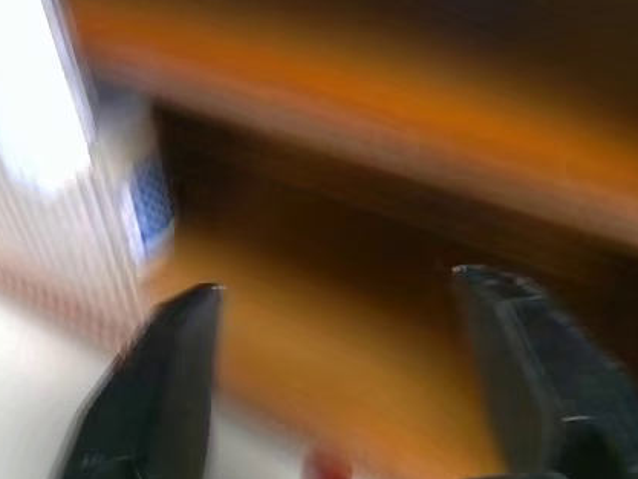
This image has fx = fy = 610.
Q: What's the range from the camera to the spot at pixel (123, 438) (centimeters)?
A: 7.1 cm
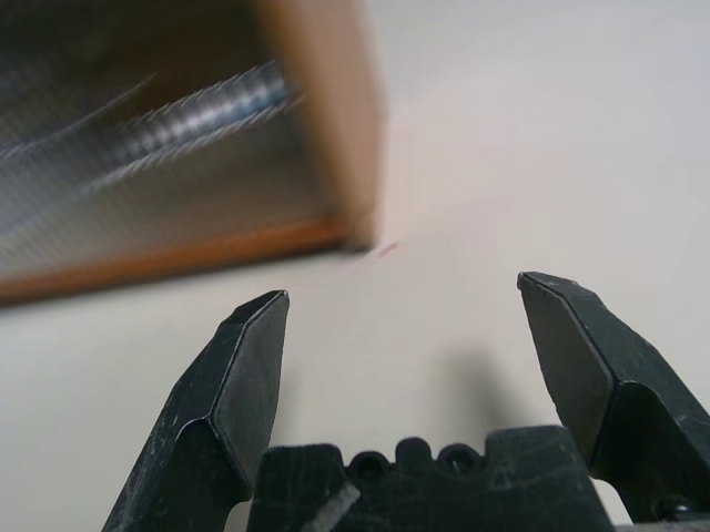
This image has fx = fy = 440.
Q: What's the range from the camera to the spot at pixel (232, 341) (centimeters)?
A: 7.9 cm
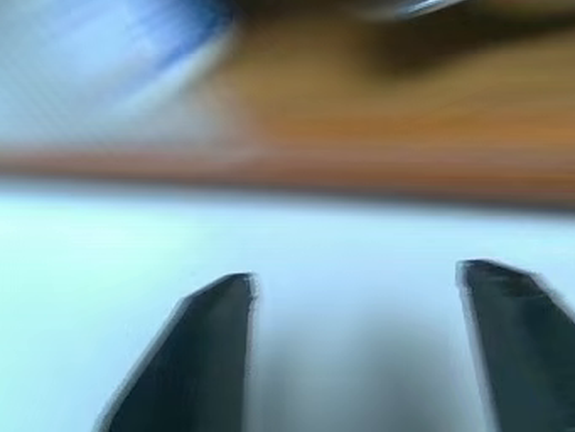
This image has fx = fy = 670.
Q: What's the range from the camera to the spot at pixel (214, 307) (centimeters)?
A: 9.9 cm
